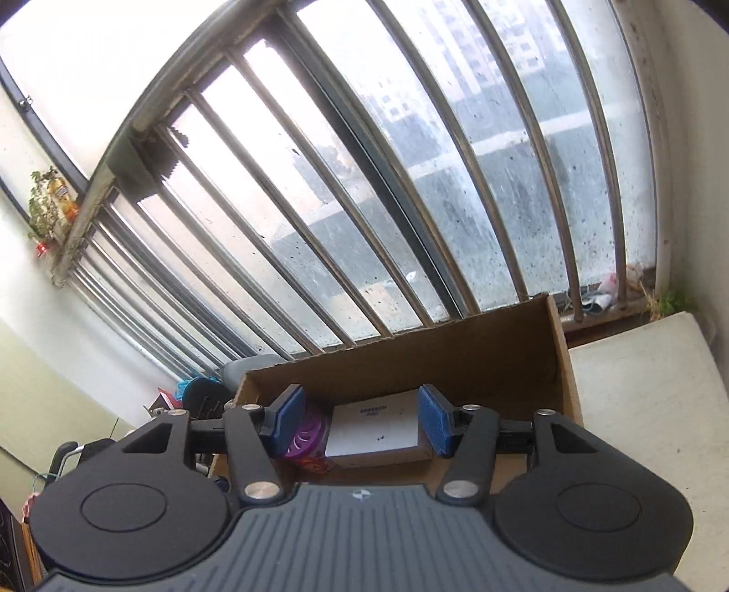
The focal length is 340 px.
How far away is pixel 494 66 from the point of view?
1.188ft

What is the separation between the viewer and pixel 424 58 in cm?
38.0

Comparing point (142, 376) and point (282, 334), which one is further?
point (142, 376)

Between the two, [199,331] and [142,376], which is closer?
[199,331]

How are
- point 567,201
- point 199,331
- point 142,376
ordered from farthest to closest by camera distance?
point 142,376 → point 199,331 → point 567,201

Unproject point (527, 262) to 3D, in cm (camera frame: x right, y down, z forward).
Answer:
(32.7, -9.5, 62.6)

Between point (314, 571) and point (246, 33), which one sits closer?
point (314, 571)

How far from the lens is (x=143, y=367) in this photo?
125.6 centimetres

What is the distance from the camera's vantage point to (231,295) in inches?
33.88

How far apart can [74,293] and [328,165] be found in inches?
50.38

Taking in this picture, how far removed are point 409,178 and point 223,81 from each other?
368 mm

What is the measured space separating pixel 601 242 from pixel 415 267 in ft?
1.282

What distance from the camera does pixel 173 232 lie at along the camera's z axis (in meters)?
0.722

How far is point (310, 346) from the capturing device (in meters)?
0.926

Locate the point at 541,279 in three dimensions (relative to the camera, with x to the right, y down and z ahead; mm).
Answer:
(369, -63, 644)

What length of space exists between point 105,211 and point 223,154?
470mm

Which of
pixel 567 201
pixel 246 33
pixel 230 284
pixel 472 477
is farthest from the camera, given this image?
pixel 230 284

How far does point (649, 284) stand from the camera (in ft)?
1.820

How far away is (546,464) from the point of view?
60mm

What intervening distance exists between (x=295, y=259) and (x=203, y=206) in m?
0.240

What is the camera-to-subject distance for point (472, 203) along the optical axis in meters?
0.564

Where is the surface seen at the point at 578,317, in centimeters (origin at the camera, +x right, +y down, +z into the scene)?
(46.0, 1.6, 63.0)

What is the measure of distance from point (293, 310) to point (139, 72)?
2.313 ft
